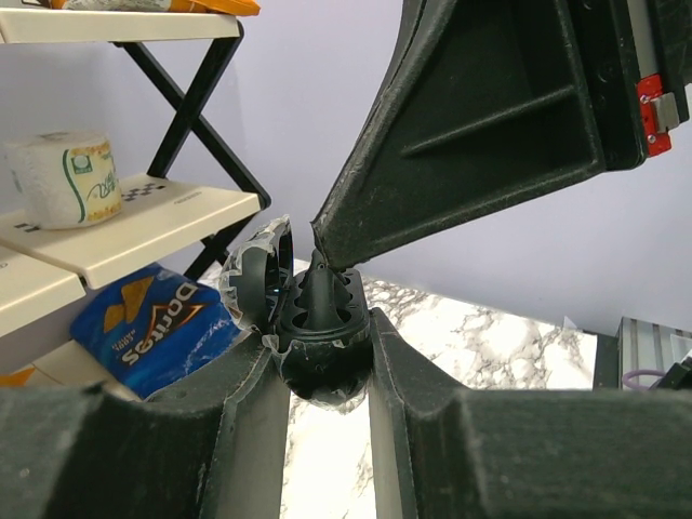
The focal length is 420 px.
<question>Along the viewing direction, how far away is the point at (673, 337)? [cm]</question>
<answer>Roughly 62.3 centimetres.</answer>
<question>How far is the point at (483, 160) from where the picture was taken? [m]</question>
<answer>Close to 0.115 metres.</answer>
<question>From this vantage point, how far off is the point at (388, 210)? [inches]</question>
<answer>Looks like 4.5 inches.</answer>
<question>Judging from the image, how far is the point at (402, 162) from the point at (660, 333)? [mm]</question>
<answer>My estimate is 701 millimetres.</answer>
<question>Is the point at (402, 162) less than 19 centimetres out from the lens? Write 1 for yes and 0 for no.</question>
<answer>1</answer>
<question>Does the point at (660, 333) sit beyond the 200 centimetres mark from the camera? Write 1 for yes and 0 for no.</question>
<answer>0</answer>
